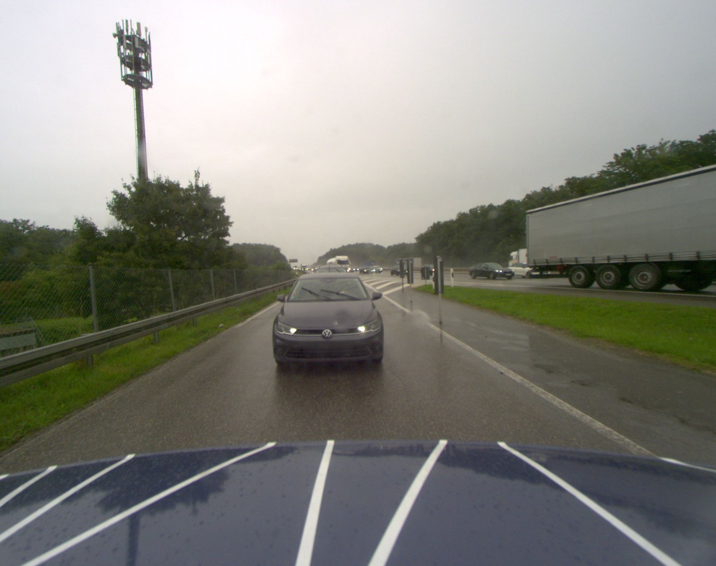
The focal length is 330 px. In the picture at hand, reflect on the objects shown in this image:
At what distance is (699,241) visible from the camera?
1150 centimetres

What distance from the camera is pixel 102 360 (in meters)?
4.84

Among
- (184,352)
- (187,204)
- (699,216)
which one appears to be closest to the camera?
(184,352)

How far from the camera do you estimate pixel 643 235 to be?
42.8 ft

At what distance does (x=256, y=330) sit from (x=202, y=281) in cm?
680

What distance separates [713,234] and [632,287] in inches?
198

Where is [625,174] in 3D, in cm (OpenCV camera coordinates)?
(5480, -2266, 7344)

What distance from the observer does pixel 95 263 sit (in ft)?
47.6

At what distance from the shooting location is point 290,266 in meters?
31.2

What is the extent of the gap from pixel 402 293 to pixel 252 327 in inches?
407

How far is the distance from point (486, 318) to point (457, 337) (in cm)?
265

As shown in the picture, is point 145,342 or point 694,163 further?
point 694,163

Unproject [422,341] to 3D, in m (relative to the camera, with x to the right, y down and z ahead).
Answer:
(1.36, 1.27, 7.50)

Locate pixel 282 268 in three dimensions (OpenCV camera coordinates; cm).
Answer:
(-739, -142, 3111)

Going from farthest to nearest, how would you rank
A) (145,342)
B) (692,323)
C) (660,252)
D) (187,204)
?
(187,204)
(660,252)
(692,323)
(145,342)

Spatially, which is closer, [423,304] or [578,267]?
[423,304]

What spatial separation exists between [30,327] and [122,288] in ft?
102

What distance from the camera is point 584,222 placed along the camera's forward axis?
15.3 meters

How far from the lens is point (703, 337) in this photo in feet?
23.0

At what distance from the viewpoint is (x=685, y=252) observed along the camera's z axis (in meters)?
11.8

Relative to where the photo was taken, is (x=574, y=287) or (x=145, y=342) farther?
(x=574, y=287)

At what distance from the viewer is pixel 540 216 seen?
694 inches

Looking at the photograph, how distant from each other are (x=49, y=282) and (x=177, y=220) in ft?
125
